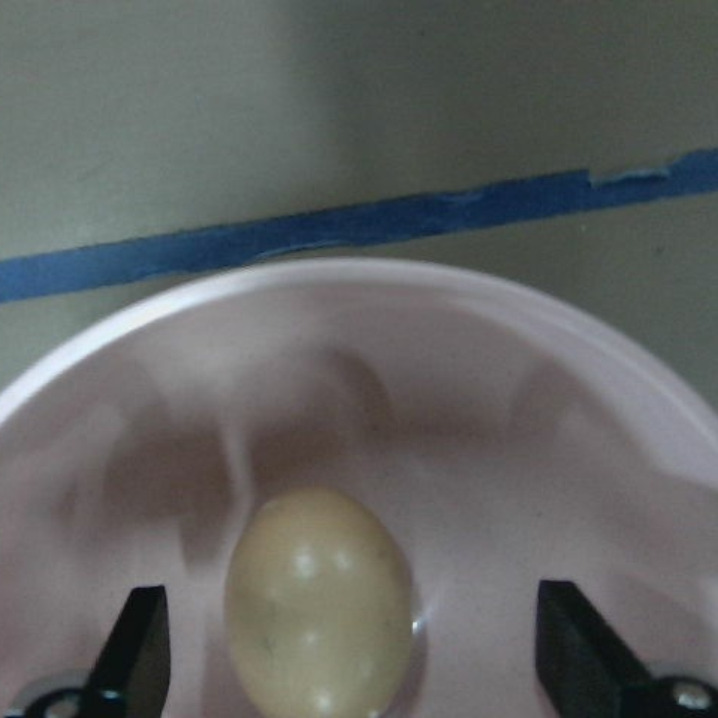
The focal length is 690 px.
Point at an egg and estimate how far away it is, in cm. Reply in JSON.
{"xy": [317, 612], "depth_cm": 14.3}
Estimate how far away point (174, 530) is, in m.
0.17
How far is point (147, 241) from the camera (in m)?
0.16
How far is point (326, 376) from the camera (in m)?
0.16
